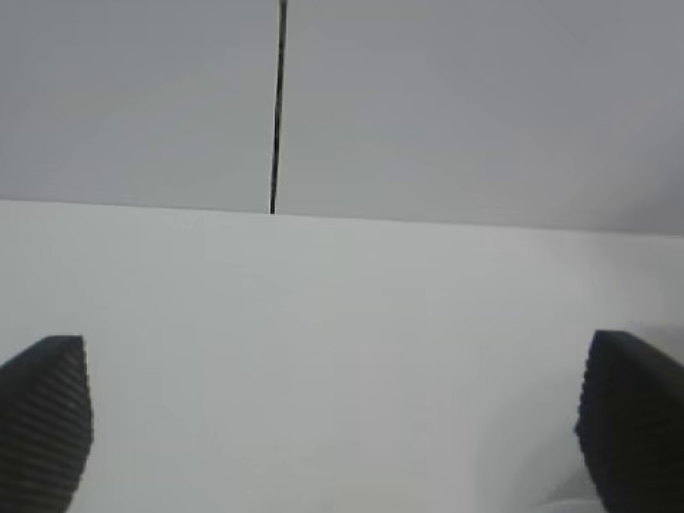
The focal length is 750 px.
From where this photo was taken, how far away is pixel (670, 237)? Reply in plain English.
Looks like 54.7 cm.

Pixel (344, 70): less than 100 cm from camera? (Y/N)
Y

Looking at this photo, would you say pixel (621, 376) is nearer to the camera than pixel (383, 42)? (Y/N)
Y

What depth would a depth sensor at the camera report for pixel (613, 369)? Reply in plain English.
Depth: 11.0 cm.

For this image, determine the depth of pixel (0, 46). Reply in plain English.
It's 43.7 cm away.

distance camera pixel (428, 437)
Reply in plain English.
Approximately 37.1 cm.

